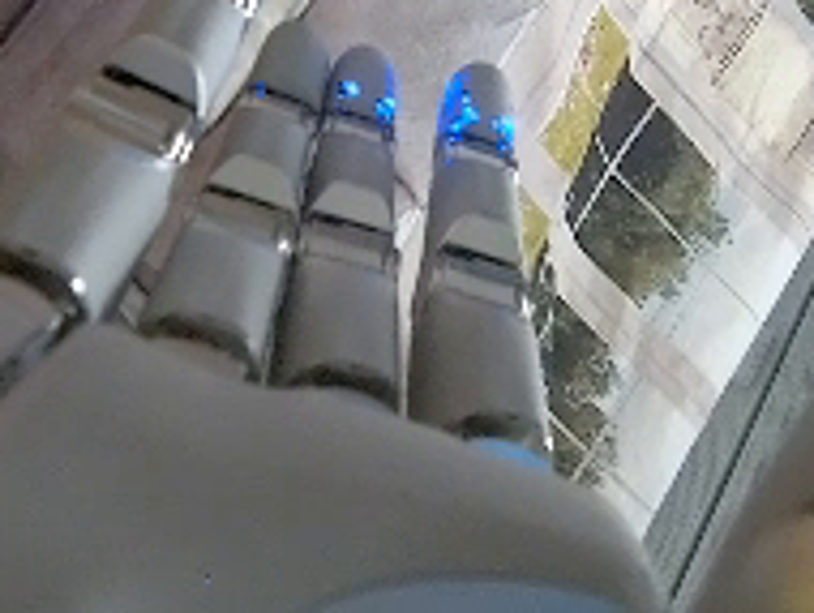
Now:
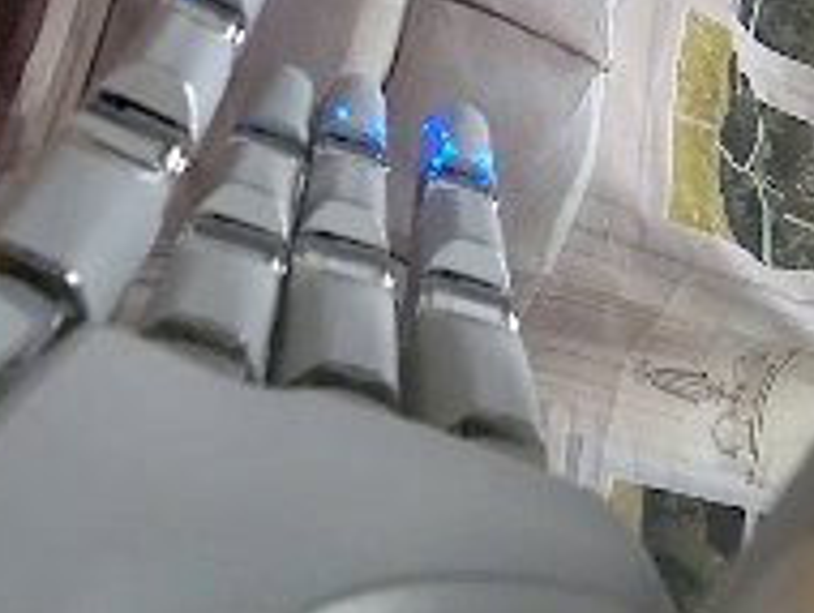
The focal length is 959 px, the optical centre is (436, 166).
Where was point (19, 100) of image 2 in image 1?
out of view
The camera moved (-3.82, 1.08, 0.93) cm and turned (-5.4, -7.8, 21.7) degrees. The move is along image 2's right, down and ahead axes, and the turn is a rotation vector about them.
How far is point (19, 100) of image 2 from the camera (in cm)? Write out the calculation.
In image 1: out of view, so can't triangulate
Depth ≈ 54.1 cm
